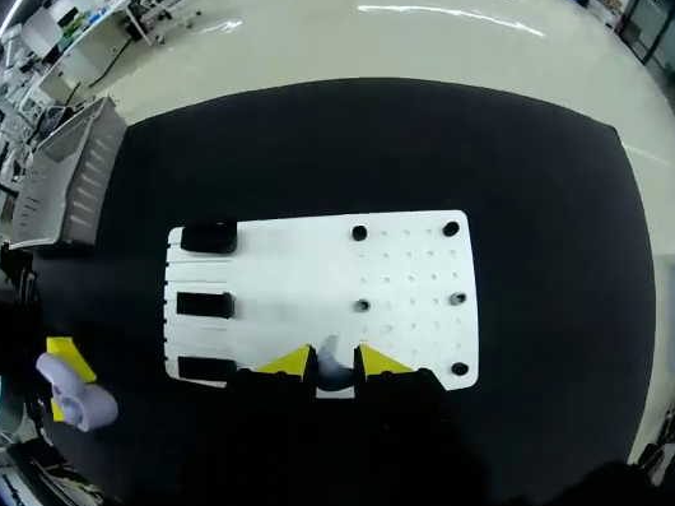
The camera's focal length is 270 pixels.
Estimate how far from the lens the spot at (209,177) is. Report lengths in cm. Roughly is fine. The camera is 27 cm from the spot at (209,177).
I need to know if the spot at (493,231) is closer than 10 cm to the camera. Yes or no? no
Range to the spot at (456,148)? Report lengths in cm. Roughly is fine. That's 25 cm.
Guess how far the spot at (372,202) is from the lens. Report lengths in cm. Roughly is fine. Somewhere near 24 cm.
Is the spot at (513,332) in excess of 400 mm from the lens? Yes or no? no
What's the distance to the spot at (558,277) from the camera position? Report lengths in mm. 209 mm.
